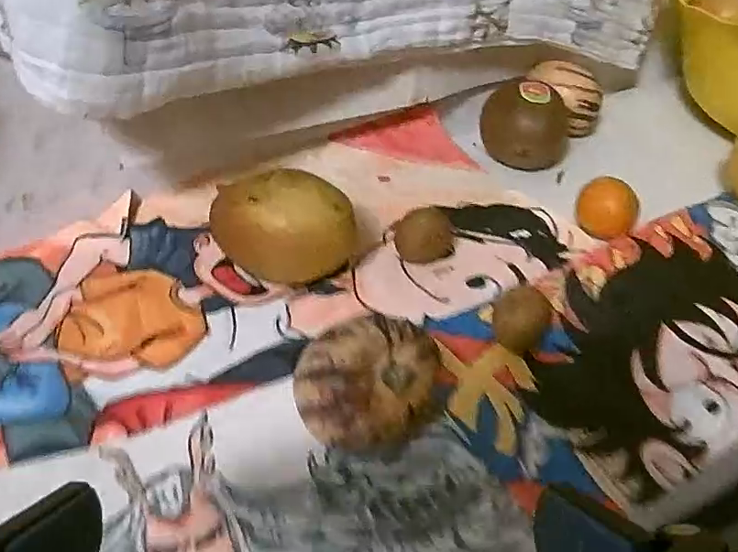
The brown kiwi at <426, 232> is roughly 31 millimeters across.
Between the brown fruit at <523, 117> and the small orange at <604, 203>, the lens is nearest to the small orange.
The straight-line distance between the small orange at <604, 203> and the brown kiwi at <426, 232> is 97 millimeters.
